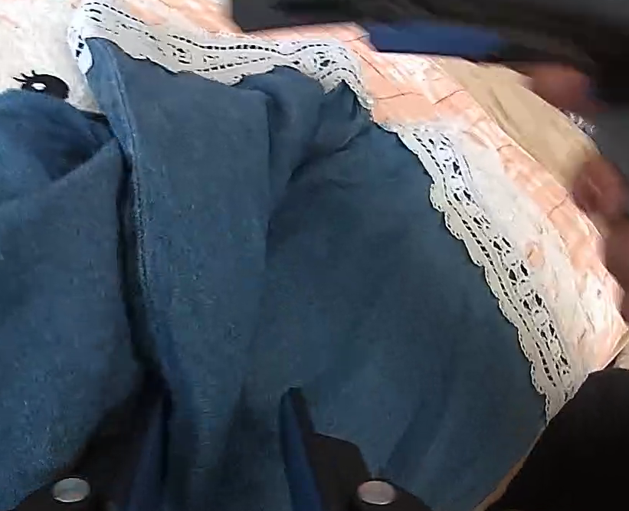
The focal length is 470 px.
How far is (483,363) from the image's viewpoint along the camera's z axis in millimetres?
206

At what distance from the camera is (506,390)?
0.679 ft

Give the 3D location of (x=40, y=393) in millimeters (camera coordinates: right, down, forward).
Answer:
(-54, 28, 79)

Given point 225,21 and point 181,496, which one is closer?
point 181,496

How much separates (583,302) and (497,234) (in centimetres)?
12.5

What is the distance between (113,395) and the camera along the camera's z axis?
0.091 meters

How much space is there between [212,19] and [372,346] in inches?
10.93

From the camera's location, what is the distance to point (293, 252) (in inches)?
7.11

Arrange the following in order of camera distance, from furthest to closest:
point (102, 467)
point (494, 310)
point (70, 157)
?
1. point (494, 310)
2. point (70, 157)
3. point (102, 467)

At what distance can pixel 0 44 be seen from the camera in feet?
0.643

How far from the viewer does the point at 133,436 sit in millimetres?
85

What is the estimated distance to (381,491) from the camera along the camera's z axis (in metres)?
0.077

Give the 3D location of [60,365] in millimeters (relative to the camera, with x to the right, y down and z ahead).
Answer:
(-51, 22, 84)

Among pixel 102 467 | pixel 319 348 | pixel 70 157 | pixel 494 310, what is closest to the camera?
pixel 102 467

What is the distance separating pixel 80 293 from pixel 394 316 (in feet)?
0.423

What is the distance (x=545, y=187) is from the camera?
1.410 ft

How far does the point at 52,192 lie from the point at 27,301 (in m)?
0.027

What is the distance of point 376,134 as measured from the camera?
271 mm

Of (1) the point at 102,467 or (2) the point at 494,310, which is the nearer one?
(1) the point at 102,467

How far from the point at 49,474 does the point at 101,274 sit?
1.80 inches

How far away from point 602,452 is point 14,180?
300 millimetres

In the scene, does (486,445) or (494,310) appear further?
(494,310)

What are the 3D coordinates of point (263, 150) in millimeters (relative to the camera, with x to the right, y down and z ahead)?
(-17, -37, 162)
